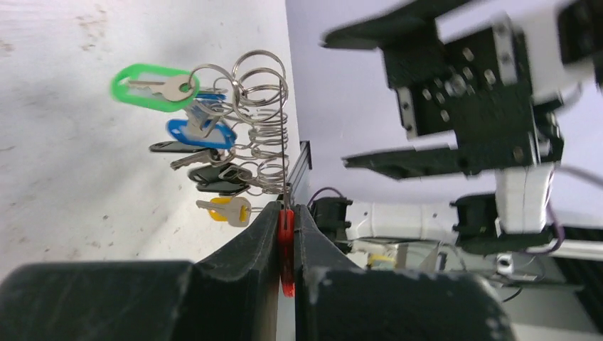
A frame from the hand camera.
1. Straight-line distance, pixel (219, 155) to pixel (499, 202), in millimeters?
roughly 416 mm
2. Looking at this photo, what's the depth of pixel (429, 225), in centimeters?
53.4 cm from the camera.
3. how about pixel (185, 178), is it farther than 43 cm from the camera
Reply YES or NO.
NO.
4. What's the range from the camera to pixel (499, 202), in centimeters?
43.5 cm, roughly.
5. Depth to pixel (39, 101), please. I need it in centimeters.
18.5 cm or so.
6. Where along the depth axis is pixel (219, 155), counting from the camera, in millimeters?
Around 195 mm.
